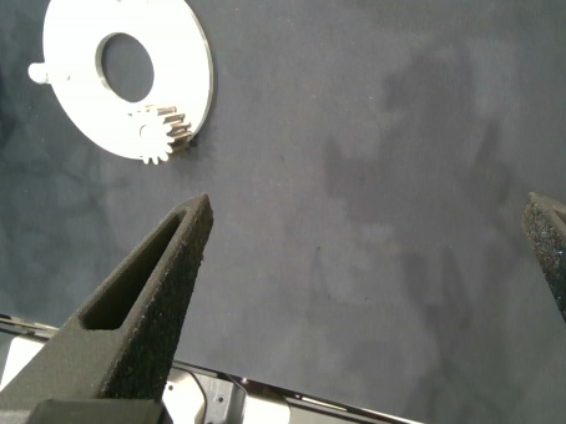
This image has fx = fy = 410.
A grasp on the silver gear near [165, 129] requires a jaw opening of about 3.6 cm.
The camera sees the silver gear near [165, 129] at a depth of 28.3 cm.
